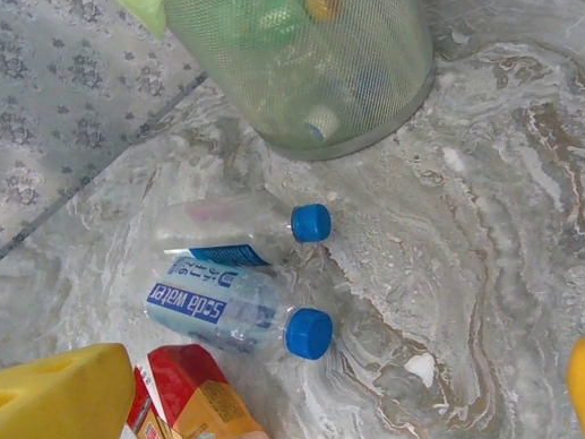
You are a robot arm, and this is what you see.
For the label located at <230, 255> versus the blue-labelled bottle located at <233, 309>, the deeper object is the label.
A grasp on the blue-labelled bottle located at <233, 309> requires a jaw opening of about 2.2 inches.
